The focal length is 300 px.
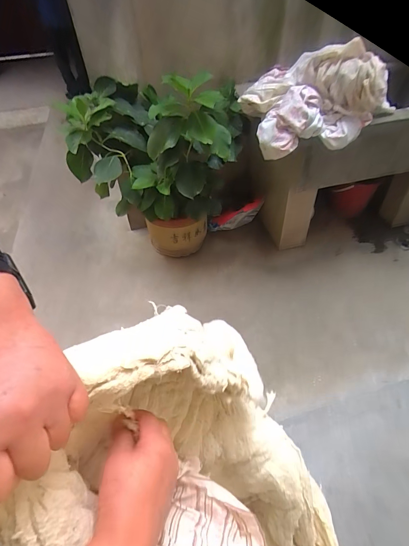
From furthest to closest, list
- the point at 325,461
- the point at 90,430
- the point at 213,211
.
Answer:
the point at 213,211
the point at 325,461
the point at 90,430

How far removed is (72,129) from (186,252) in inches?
34.22

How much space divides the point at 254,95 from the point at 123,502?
1382 mm

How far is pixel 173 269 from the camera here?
1.912 m

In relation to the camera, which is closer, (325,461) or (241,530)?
(241,530)

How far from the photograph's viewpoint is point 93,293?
6.333 ft

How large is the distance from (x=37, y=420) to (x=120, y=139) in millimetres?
1503

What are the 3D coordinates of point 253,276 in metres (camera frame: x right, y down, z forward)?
(0.299, 0.019, 1.842)

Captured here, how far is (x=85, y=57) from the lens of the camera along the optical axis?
150.5cm

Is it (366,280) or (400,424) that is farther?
(366,280)

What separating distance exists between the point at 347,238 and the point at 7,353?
6.418 ft

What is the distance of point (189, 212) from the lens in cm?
151.7

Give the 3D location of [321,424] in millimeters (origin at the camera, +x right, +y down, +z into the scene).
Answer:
(427, 552, 1110)

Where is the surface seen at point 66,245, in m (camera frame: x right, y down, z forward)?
(-1.027, -0.206, 2.262)

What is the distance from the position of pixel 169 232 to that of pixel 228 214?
0.404m

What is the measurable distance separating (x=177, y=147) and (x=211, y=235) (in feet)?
2.713

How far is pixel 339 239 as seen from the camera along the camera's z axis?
1883 millimetres

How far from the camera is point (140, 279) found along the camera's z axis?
1899 mm

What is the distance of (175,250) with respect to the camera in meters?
1.873

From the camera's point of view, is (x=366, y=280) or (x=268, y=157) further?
(x=366, y=280)

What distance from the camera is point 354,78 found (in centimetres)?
110.1

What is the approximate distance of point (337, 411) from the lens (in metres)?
1.154

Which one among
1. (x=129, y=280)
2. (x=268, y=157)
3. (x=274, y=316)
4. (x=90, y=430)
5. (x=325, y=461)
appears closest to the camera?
(x=90, y=430)
